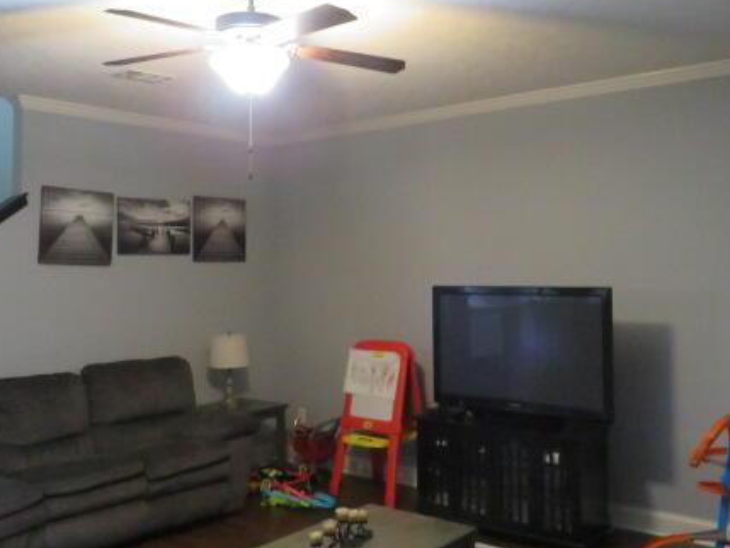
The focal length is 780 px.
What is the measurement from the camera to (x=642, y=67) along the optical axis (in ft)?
13.2

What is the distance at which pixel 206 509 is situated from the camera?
183 inches

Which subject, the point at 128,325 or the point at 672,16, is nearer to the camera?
the point at 672,16

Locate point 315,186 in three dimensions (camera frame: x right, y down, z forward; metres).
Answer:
(-0.37, -0.67, 5.93)

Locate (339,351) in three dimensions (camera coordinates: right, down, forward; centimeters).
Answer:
(-18, 56, 581)

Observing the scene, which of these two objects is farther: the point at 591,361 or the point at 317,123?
the point at 317,123

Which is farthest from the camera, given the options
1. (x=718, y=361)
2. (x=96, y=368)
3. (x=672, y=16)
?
(x=96, y=368)

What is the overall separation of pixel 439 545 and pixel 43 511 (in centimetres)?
200

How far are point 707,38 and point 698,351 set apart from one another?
163cm

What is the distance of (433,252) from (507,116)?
3.41 ft

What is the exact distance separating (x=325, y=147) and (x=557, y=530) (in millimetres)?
3150

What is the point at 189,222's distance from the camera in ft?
18.5

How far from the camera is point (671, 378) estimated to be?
4.19 meters

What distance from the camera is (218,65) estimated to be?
2783mm

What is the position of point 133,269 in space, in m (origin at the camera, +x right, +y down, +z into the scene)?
(-1.53, -0.03, 5.32)

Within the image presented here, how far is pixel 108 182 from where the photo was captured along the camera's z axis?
5159mm

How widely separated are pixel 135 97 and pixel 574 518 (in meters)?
3.45

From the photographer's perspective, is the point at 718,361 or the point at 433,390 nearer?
the point at 718,361

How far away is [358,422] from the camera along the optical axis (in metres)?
5.19

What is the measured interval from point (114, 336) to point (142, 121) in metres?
1.44

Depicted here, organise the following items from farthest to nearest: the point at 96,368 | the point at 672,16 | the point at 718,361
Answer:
1. the point at 96,368
2. the point at 718,361
3. the point at 672,16

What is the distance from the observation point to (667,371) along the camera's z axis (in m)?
4.21

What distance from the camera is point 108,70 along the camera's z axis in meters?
4.11
